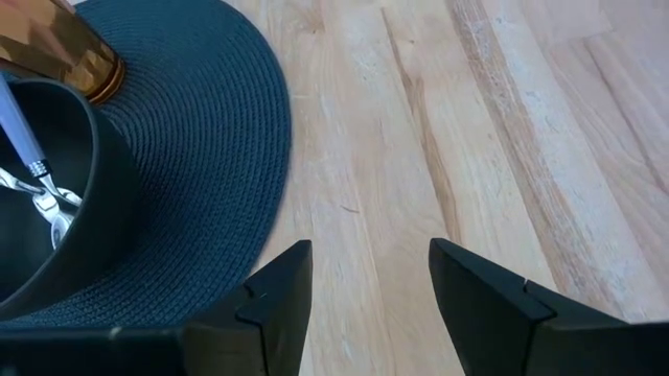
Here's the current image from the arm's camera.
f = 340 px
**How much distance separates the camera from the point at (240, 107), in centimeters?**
26 cm.

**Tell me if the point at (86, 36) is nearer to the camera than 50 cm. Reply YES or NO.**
YES.

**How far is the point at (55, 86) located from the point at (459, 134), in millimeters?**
245 mm.

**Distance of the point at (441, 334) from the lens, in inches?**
7 in.

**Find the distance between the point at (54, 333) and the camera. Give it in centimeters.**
4 cm.

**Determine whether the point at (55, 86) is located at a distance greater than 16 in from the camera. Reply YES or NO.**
NO.

